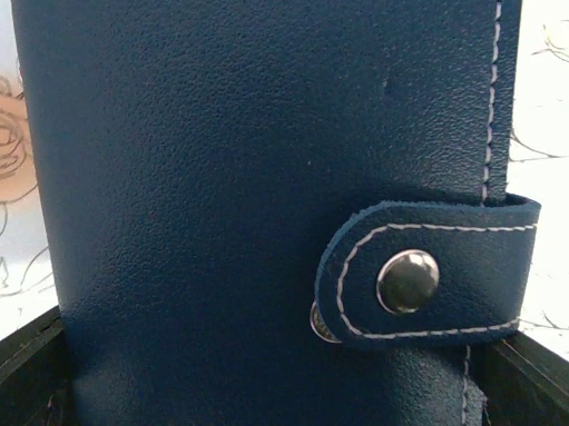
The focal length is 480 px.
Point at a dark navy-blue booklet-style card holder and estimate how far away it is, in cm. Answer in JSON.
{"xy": [267, 86], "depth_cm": 6.6}
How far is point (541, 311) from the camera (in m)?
0.13
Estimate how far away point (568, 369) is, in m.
0.07
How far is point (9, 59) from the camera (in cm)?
10.2
